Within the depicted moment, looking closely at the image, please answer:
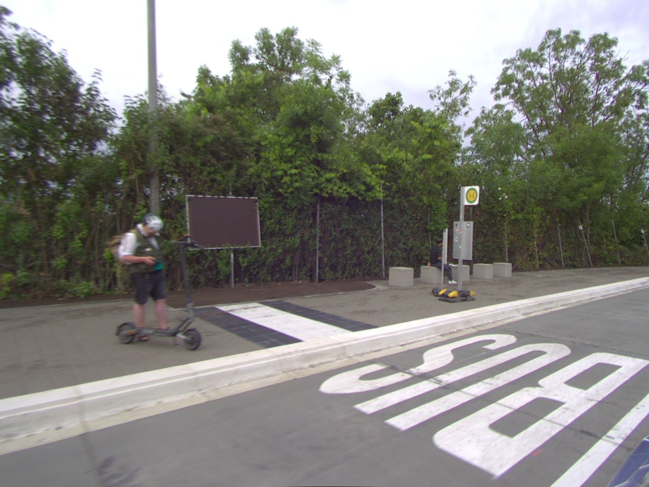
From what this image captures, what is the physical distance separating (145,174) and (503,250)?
588 inches

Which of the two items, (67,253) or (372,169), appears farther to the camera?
(372,169)

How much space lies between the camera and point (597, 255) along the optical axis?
2265 cm

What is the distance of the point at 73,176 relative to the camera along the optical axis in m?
10.2

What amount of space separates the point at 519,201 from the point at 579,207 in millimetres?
5512

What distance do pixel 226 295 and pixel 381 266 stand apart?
612cm

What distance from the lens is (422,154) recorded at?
537 inches

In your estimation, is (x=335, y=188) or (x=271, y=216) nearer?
(x=271, y=216)

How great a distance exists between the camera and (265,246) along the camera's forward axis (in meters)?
10.7

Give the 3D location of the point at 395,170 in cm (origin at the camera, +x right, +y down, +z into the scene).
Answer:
(243, -240, 1367)

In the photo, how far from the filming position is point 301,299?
8.40m

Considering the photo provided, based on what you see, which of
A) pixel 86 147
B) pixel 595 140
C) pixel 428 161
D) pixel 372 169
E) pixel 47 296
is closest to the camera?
pixel 47 296

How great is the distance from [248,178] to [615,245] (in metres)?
21.2

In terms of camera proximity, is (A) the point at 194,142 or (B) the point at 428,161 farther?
(B) the point at 428,161

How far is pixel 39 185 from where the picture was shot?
8313mm

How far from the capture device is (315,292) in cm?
930

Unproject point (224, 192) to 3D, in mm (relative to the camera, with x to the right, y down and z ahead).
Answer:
(-2617, -1288, 10631)

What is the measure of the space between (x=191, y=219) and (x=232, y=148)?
236cm

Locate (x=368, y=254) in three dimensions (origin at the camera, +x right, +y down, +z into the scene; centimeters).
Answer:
(140, 34, 1282)

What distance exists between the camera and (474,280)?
42.1ft

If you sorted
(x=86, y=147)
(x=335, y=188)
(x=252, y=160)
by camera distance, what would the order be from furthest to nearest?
(x=335, y=188)
(x=252, y=160)
(x=86, y=147)

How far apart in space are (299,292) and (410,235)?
625cm

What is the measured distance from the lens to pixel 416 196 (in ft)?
45.8
